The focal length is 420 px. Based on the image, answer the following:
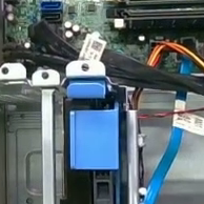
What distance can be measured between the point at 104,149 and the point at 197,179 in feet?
0.581

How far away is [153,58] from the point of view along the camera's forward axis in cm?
28.8

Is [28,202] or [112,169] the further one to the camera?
[28,202]

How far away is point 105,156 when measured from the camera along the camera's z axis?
0.184m

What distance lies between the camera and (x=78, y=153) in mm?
184

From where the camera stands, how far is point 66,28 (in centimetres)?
32.7

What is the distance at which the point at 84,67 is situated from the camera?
19.0 centimetres

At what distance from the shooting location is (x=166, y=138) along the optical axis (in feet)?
1.118

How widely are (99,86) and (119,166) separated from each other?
0.125ft

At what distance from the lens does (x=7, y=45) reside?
0.315 m

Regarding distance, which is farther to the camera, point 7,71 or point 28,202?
point 28,202

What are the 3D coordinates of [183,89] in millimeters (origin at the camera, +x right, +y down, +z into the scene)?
(53, -8, 272)

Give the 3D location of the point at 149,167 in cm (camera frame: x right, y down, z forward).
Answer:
(3.9, 5.4, 34.0)

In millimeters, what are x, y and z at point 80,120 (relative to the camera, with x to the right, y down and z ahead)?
(-10, 8, 185)

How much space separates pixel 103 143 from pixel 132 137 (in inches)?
0.69

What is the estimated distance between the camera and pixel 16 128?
34.4 cm

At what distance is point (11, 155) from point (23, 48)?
9.0 centimetres

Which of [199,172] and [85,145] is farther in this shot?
[199,172]

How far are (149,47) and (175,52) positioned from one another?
0.033 metres

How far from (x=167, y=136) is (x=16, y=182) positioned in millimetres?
130

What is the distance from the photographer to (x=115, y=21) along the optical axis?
307 mm
